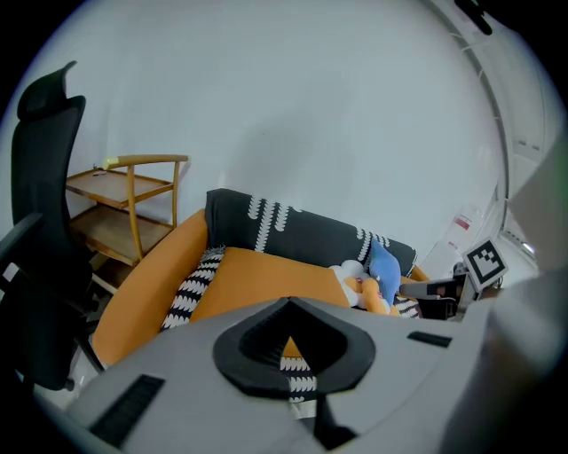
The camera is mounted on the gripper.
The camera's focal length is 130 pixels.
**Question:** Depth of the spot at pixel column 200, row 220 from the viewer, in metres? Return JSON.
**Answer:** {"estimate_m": 0.493}

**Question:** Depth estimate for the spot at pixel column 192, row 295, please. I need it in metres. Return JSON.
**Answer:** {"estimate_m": 0.352}

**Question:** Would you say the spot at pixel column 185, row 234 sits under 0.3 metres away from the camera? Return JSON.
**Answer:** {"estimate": false}

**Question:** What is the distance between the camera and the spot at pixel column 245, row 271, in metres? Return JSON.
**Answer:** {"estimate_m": 0.422}

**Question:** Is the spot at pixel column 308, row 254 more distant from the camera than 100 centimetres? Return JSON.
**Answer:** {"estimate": false}

